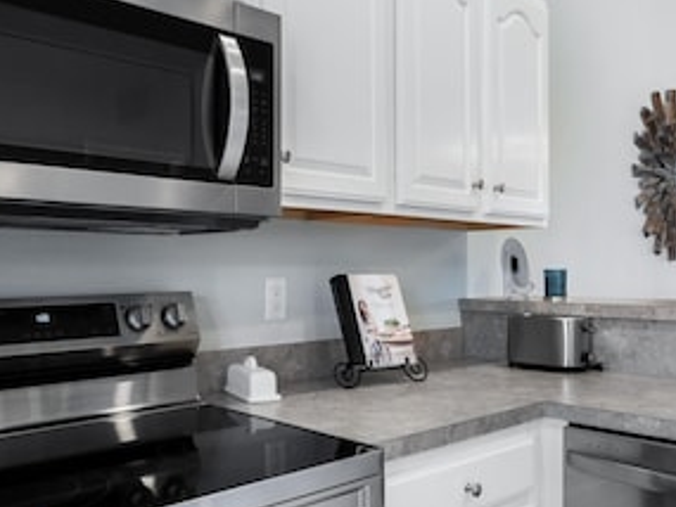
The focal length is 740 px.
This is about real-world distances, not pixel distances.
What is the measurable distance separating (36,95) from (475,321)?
1.76 m

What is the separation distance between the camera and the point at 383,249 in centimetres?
229

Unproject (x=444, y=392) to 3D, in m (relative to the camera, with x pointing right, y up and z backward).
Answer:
(0.26, -0.35, -1.87)

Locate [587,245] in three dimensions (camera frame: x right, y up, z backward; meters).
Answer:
(1.06, 0.03, -3.35)

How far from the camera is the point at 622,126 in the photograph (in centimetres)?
360

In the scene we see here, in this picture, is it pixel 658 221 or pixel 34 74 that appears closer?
pixel 34 74

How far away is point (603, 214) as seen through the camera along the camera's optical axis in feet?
11.3

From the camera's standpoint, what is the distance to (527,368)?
2319 mm

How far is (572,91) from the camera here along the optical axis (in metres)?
3.25

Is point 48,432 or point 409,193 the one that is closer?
point 48,432

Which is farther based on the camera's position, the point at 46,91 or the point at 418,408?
the point at 418,408

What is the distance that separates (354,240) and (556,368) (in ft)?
2.30

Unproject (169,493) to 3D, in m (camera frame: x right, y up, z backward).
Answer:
(-0.24, -0.34, -1.00)

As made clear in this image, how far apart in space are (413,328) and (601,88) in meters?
1.68

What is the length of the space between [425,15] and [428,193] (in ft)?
1.48

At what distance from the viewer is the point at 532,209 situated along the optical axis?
7.60 feet

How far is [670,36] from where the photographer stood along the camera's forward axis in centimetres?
401

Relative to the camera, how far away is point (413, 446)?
1.40 metres

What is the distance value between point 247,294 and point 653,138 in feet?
8.63

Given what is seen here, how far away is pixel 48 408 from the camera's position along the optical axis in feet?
4.53

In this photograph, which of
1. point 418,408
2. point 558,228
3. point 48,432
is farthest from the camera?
point 558,228

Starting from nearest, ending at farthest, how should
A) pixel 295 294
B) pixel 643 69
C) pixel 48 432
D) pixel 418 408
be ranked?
1. pixel 48 432
2. pixel 418 408
3. pixel 295 294
4. pixel 643 69

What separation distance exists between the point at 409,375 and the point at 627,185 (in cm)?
206
